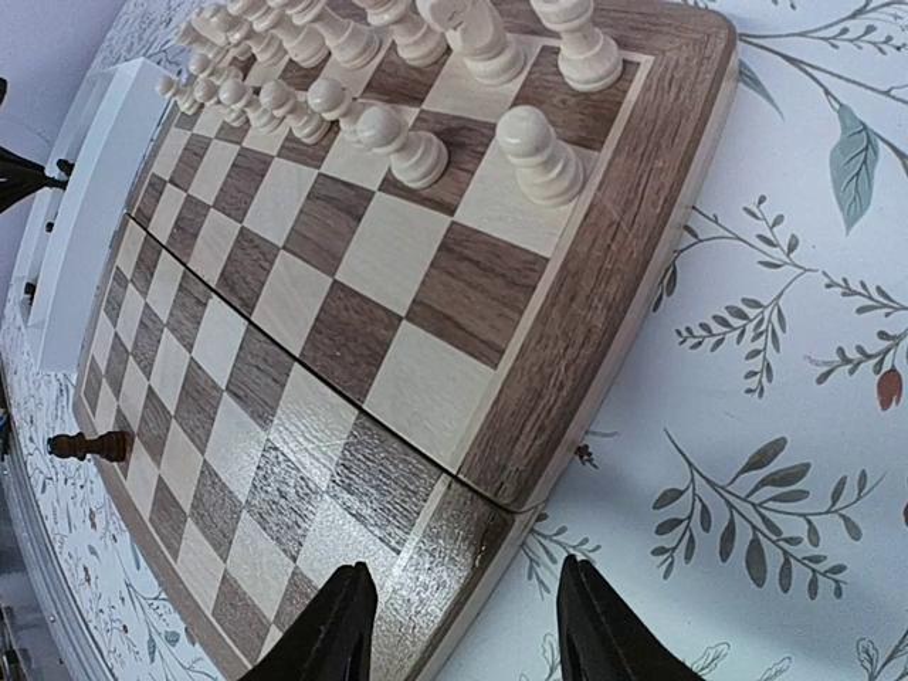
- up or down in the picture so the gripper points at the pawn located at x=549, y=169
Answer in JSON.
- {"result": "up"}
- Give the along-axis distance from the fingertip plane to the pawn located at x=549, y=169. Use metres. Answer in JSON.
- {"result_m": 0.045}
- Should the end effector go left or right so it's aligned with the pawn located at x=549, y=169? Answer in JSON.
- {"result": "right"}
